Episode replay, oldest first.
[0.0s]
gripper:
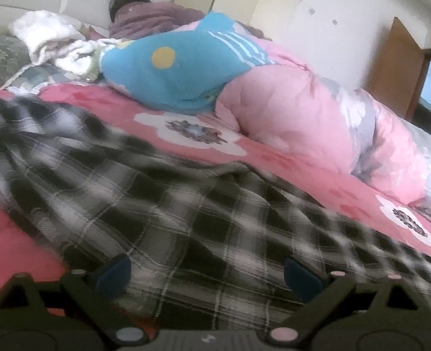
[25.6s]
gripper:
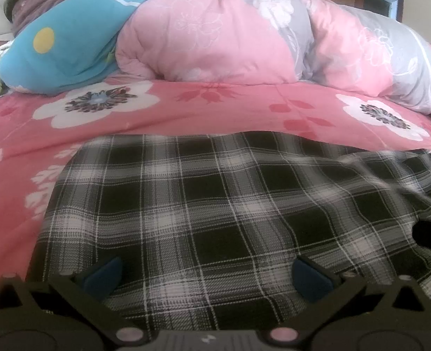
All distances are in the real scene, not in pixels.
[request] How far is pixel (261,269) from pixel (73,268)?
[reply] 10.7 cm
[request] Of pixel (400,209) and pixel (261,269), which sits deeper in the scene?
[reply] pixel (400,209)
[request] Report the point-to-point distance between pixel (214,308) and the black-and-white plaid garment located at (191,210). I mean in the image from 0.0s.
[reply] 9.9 cm
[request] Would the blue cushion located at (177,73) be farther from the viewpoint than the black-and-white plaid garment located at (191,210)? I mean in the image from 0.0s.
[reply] yes
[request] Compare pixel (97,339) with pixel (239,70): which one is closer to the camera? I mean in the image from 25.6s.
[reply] pixel (97,339)
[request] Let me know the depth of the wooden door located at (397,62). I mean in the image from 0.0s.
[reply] 204.0 cm
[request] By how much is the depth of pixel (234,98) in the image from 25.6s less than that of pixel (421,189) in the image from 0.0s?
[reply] 15.7 cm
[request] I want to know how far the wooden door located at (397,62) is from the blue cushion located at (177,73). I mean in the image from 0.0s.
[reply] 265.1 cm
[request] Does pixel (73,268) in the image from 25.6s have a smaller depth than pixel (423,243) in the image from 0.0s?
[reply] yes
